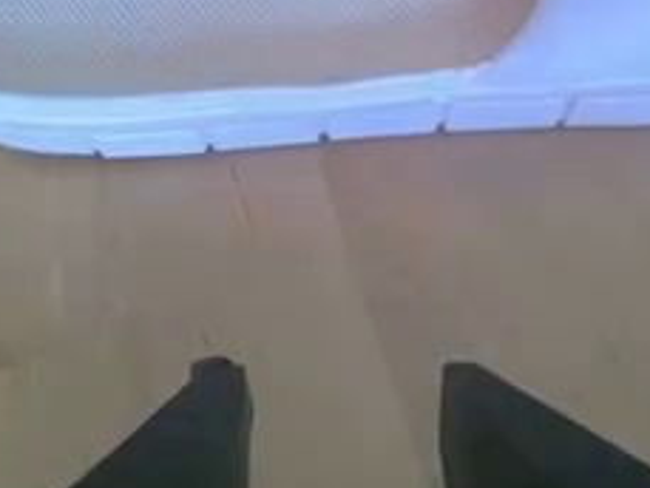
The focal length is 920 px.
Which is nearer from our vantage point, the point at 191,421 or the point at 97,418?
the point at 191,421

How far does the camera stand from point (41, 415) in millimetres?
187

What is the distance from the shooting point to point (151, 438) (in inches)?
3.23

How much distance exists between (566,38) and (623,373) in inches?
2.54

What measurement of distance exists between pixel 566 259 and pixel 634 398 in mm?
30

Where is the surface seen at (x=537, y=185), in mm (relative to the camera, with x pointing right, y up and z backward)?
(44, 12, -195)

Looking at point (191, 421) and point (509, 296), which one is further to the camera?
point (509, 296)

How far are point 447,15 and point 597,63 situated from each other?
37mm

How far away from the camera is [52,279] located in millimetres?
197

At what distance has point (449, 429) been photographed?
0.103m

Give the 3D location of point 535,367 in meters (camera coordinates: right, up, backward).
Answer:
(0.040, -0.024, -0.182)

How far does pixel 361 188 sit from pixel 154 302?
50mm

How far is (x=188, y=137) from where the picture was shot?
7.67 inches

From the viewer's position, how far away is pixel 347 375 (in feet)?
0.606

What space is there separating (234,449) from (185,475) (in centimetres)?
1.0

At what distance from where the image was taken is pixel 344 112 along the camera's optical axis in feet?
0.617

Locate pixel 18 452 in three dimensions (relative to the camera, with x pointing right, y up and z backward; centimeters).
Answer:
(-6.3, -4.3, -18.5)

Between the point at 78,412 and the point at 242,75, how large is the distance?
7.9 cm

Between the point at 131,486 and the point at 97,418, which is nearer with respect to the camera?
the point at 131,486

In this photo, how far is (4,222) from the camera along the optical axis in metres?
0.203

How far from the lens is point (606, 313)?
0.185 m
